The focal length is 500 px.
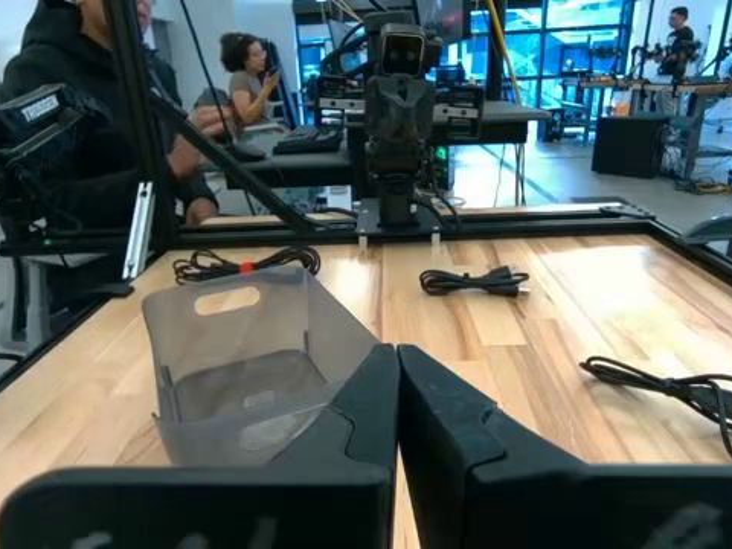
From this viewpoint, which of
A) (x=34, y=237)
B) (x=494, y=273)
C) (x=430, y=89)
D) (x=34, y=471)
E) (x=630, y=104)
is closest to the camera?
(x=34, y=471)

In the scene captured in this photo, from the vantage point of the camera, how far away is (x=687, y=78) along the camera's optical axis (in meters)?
4.139

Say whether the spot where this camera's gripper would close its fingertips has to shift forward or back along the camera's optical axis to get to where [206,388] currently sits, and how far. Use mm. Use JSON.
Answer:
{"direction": "forward", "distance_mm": 298}

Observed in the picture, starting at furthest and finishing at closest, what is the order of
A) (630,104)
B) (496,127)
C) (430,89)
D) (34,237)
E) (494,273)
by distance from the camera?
1. (630,104)
2. (496,127)
3. (34,237)
4. (494,273)
5. (430,89)

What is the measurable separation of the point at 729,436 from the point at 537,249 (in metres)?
0.387

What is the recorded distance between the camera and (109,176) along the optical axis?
0.791m

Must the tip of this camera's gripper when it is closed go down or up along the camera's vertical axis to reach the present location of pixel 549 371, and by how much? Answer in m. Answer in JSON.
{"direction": "down", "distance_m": 0.061}

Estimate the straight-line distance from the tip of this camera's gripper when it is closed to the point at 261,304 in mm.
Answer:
343

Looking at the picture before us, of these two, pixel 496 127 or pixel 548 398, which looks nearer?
pixel 548 398

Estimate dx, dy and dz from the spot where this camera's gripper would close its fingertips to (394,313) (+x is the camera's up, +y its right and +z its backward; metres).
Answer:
(-0.022, 0.022, -0.420)

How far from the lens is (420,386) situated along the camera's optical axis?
0.083 metres

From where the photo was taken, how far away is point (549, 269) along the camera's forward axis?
2.049 ft

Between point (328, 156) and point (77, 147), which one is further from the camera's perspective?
point (328, 156)

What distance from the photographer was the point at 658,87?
162.13 inches

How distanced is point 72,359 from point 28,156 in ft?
1.434

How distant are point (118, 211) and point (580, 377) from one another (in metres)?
0.723

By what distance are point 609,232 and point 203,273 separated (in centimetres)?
57.9

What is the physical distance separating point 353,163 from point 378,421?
0.979 meters

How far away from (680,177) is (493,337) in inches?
181.70

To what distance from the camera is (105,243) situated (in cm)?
75.5

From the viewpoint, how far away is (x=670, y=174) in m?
4.383

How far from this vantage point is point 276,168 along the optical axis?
3.553 ft

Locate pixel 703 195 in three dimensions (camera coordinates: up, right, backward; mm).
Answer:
(597, 2573, -3815)

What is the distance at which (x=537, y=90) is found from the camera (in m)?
4.773

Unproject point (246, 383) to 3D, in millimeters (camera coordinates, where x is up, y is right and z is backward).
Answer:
(-92, -101, -413)

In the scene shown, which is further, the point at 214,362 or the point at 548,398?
the point at 214,362

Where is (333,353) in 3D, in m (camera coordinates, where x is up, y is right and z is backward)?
(-0.063, -0.027, -0.396)
